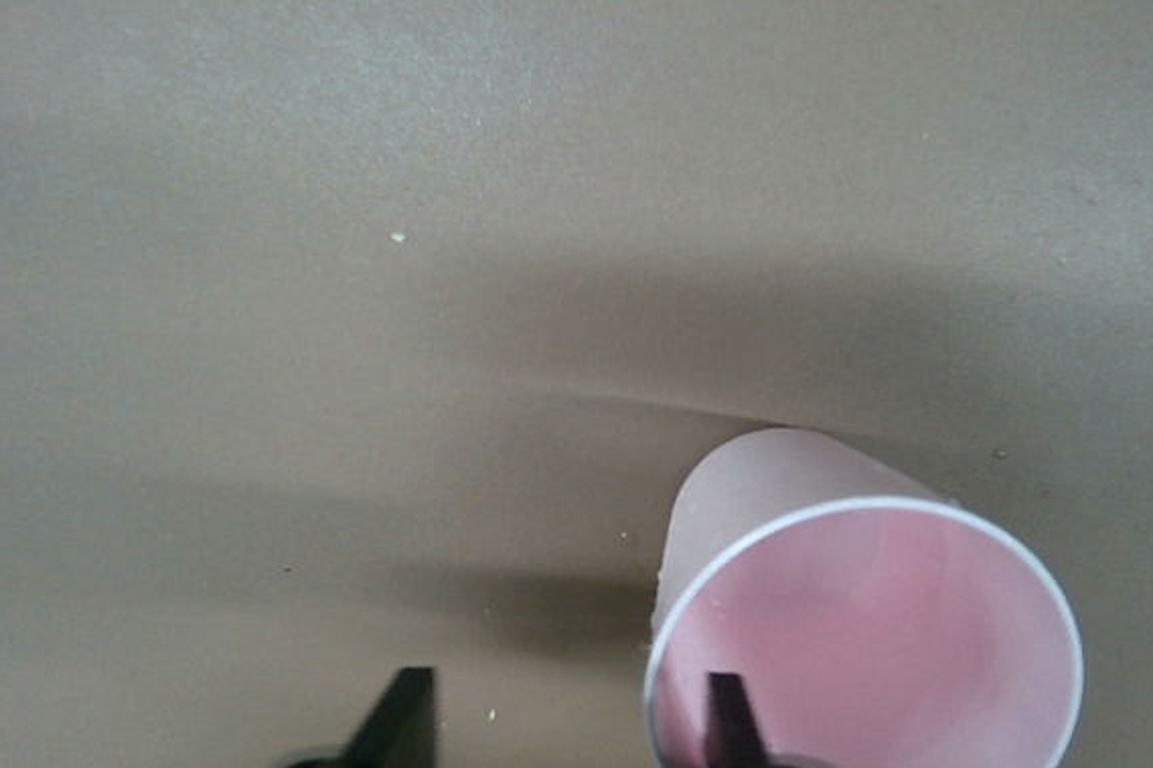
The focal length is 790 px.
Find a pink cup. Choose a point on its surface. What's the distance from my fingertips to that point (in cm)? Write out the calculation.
Where the fingertips would meet: pixel (569, 739), depth ~ 16.4 cm
Pink cup: pixel (902, 645), depth ~ 18.4 cm
Forward = object depth - fingertip depth = 18.4 - 16.4 = 2.0 cm
Right of the fingertips ~ 7.7 cm
Down from the fingertips ~ -1.5 cm
Distance = sqrt(forward**2 + right**2 + down**2) = sqrt(2.0**2 + 7.7**2 + (-1.5)**2) = 8.1 cm
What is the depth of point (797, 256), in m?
0.198
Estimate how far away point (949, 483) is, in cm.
21.5
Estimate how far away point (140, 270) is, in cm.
19.7
